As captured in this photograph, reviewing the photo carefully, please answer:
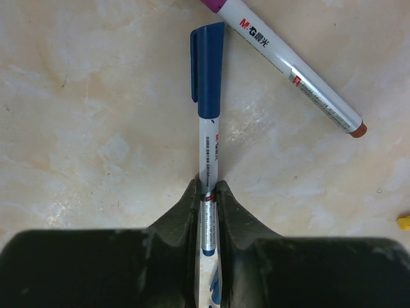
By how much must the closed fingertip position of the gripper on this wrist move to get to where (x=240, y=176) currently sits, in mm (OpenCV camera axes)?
(19, -6, 3)

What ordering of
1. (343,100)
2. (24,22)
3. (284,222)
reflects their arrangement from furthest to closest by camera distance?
(284,222) > (343,100) > (24,22)

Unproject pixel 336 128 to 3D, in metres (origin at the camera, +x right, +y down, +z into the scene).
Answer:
(0.073, -0.015, 0.142)

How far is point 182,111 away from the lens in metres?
0.129

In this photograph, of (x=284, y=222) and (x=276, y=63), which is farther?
(x=284, y=222)

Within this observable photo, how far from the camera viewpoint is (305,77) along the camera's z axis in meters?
0.116

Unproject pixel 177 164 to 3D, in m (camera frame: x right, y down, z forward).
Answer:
(-0.018, 0.006, 0.144)

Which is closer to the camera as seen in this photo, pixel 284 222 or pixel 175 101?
pixel 175 101

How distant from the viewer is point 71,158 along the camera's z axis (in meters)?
0.136

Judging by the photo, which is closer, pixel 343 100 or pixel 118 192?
pixel 343 100

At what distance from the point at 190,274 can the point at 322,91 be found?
0.331 feet

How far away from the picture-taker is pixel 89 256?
0.106 ft

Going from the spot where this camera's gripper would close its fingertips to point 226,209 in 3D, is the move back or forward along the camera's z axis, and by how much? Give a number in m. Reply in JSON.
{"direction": "back", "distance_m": 0.052}

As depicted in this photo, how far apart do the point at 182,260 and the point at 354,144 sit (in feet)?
0.445

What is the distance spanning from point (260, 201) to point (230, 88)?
0.253 ft

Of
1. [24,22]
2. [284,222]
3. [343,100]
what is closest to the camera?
[24,22]

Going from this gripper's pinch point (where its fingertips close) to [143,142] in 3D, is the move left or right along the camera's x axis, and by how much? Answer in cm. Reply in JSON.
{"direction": "left", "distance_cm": 3.6}

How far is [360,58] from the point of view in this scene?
0.124m

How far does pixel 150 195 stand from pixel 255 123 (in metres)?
0.076

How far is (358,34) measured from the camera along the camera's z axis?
0.119 meters

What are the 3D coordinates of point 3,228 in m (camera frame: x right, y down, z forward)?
(-0.128, 0.047, 0.155)

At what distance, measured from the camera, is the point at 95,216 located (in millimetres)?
157

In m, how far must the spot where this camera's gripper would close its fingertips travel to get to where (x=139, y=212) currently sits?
0.049

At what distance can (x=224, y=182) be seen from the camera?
138mm

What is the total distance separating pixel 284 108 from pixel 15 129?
0.140 m

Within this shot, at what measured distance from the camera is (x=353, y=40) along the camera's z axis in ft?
0.394

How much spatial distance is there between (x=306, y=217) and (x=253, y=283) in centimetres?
14.5
